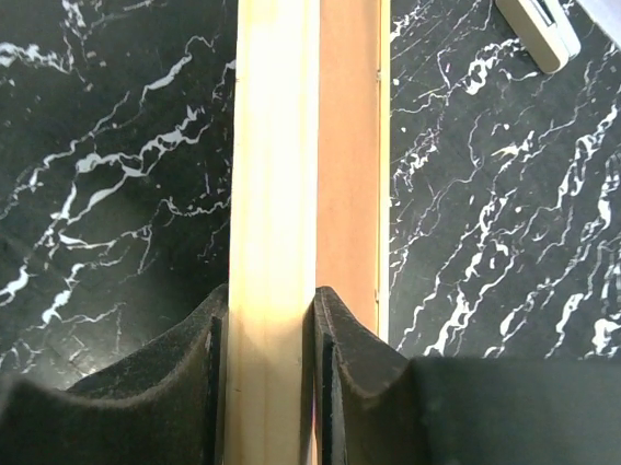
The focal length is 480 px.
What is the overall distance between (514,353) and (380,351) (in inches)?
18.27

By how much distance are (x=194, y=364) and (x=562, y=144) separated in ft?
1.85

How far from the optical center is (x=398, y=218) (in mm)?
468

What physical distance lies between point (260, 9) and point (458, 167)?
397 mm

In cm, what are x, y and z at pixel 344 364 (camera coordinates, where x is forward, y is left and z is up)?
(8.2, -0.6, -2.3)

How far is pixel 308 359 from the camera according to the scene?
12.2 cm

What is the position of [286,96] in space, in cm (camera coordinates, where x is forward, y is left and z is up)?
(12.9, 0.7, 3.7)

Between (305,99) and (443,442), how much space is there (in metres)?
0.11

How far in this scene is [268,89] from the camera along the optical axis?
129 mm

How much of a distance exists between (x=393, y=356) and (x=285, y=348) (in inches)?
1.57

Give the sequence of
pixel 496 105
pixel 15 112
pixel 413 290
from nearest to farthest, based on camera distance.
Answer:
pixel 15 112
pixel 413 290
pixel 496 105

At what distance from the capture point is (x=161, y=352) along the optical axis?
0.09m

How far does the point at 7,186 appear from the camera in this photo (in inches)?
14.28

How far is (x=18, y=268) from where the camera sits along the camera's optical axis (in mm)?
360

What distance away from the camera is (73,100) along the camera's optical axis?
384 millimetres

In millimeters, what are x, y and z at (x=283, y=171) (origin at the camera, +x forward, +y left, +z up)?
(126, 7, 16)

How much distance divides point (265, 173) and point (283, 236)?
0.058 feet

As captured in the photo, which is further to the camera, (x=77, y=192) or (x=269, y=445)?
(x=77, y=192)

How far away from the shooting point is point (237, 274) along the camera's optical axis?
0.12m

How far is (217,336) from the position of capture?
0.11 m

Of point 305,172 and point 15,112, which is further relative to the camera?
point 15,112

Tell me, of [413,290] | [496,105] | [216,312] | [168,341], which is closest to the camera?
[168,341]

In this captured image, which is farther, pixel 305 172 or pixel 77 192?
pixel 77 192
